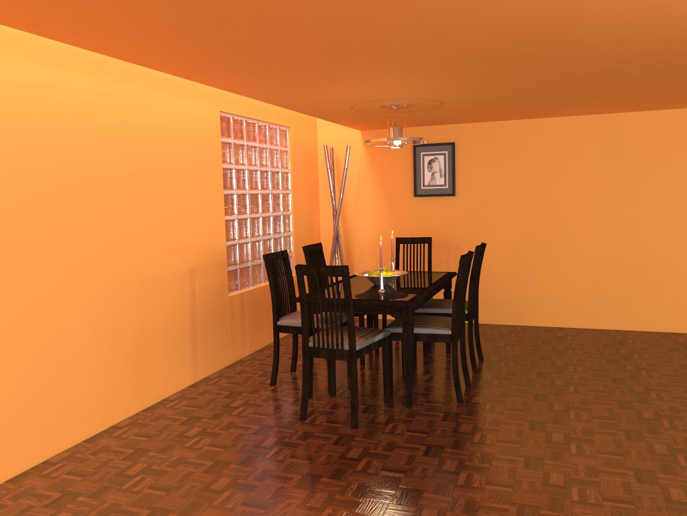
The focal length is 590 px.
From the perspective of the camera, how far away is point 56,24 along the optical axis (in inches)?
77.1

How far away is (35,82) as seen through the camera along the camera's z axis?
2572mm

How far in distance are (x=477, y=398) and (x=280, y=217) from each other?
2.29m

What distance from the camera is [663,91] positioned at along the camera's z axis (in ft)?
11.9

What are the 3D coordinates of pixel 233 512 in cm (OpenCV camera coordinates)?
(-40, 92, 216)

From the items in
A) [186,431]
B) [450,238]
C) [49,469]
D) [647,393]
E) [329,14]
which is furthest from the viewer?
[450,238]

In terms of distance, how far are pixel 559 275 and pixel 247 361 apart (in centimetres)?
262

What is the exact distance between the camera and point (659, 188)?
4586 mm

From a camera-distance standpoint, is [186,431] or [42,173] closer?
[42,173]

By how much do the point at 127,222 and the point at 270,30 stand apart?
1.48 m

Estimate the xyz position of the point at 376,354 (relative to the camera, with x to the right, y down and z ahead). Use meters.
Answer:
(0.24, 0.69, 4.25)

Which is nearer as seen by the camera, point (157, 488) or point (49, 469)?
point (157, 488)

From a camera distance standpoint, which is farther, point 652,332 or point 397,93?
point 652,332

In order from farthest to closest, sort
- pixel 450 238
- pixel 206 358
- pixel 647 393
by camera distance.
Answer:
pixel 450 238 → pixel 206 358 → pixel 647 393

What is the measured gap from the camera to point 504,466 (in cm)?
246

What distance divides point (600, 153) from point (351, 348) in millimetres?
2969

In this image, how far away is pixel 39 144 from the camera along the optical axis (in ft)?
8.53

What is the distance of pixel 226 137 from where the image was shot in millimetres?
4053

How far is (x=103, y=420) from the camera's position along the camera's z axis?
2.97m

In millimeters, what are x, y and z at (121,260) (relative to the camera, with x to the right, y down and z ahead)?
(-1152, 12, 3081)

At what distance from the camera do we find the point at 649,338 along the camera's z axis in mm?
4495

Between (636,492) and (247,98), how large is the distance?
11.2ft

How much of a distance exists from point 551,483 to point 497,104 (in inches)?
101
